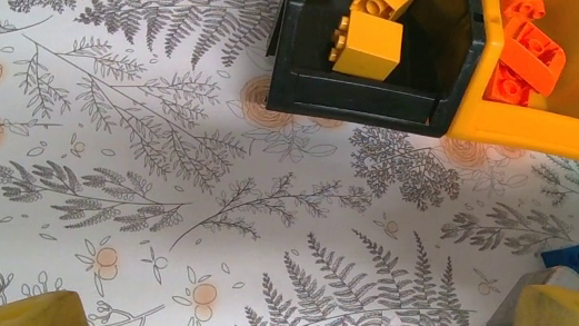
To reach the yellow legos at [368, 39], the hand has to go right.
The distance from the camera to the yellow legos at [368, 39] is 28.9 centimetres.
